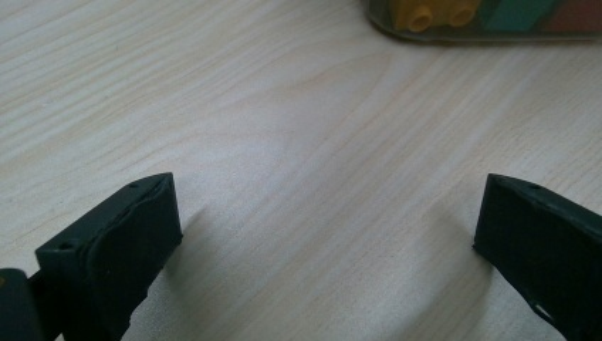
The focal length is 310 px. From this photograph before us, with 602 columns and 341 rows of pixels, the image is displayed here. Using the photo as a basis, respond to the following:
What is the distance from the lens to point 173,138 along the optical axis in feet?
0.368

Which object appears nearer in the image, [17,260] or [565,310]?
[565,310]

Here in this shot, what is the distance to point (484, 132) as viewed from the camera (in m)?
0.113

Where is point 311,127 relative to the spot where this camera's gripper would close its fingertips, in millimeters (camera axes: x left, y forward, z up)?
(6, 1, 24)

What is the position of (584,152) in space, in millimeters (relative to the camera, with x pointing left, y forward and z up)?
(-101, 109, 7)

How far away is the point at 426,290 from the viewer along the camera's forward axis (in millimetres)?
89

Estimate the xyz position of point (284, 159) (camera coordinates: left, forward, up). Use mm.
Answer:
(6, 108, 4)

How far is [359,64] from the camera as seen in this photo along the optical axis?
5.02 inches

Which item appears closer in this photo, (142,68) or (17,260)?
(17,260)

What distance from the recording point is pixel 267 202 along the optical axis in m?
0.101

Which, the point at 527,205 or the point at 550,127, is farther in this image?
the point at 550,127

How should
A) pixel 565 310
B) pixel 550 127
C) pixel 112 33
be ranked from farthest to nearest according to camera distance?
1. pixel 112 33
2. pixel 550 127
3. pixel 565 310

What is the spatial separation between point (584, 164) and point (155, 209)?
0.139 meters

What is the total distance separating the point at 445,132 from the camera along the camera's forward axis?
0.113 metres

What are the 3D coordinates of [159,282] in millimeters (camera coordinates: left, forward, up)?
(42, 91, -33)

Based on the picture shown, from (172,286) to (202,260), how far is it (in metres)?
0.011

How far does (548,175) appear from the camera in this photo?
105 mm

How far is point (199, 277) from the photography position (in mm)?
91

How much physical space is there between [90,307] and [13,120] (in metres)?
0.104

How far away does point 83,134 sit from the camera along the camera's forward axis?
0.113 meters

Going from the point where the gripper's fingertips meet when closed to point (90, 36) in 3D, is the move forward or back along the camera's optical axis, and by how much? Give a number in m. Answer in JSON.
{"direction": "forward", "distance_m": 0.022}

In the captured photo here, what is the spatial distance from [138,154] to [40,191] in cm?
3.3

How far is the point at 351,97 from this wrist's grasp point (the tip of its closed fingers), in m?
0.038

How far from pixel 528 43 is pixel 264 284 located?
147 millimetres

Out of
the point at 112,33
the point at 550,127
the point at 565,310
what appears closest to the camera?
the point at 565,310

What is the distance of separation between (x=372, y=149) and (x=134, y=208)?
77mm

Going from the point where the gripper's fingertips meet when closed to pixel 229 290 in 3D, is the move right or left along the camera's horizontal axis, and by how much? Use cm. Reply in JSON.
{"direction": "left", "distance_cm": 3.0}
